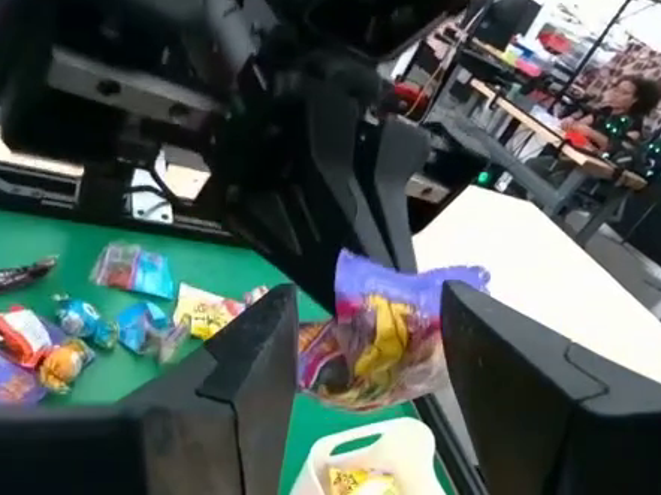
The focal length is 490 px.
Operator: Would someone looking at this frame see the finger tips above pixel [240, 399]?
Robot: yes
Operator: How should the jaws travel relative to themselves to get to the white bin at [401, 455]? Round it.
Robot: right 6 cm, then down 29 cm, then forward 24 cm
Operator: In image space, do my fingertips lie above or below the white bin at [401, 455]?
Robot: above
